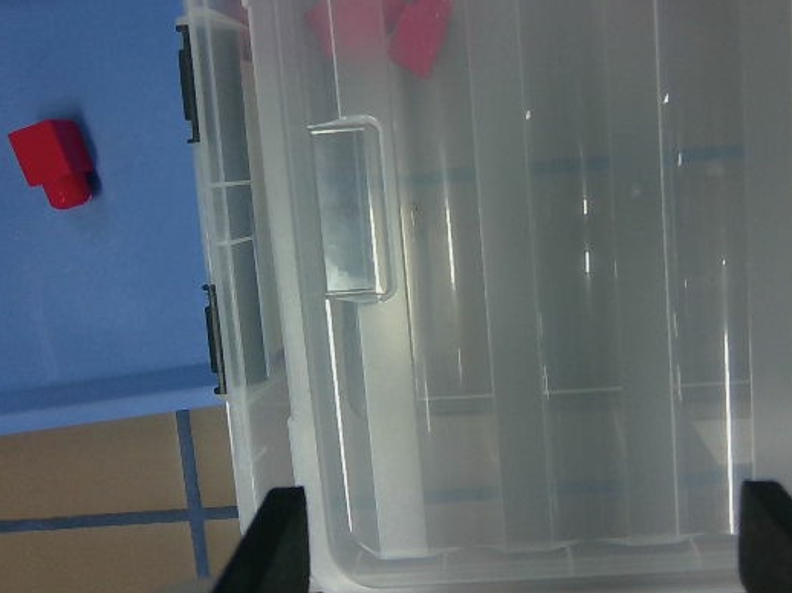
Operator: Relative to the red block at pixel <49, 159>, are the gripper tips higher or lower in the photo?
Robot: lower
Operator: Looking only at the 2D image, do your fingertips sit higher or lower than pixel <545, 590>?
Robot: higher
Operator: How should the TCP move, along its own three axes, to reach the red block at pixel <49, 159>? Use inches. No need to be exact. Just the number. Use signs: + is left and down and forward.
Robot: +11, -3, +12
